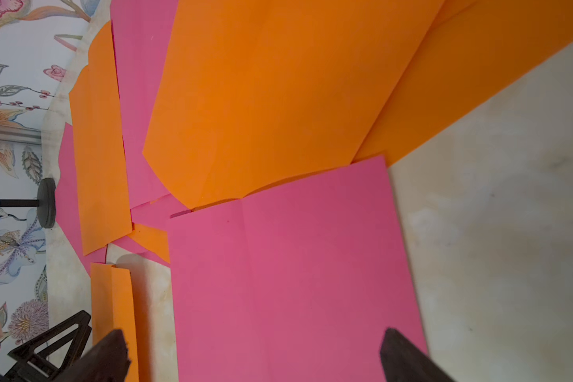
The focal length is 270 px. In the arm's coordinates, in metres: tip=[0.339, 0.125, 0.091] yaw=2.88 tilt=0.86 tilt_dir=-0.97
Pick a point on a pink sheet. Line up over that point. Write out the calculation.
Pink sheet: pixel (293, 283)
Where the gripper would land: (345, 298)
Gap right in the picture ≈ -0.037 m
Gap up in the picture ≈ 0.003 m
Picture right, in the arm's axes = (cos(yaw), sin(yaw)) = (cos(2.88), sin(2.88)) = (-0.966, 0.259)
Picture up, in the arm's axes = (-sin(yaw), cos(yaw)) = (-0.259, -0.966)
Move = gap right × picture right + gap up × picture up = -0.037 × (-0.966, 0.259) + 0.003 × (-0.259, -0.966) = (0.035, -0.012) m
Target = tip + move = (0.339, 0.125) + (0.035, -0.012) = (0.374, 0.113) m
Distance to move = √(0.035² + (-0.012)²) = 0.037 m
Already lined up (within 0.02 m)? 0.037 ≥ 0.02, so no
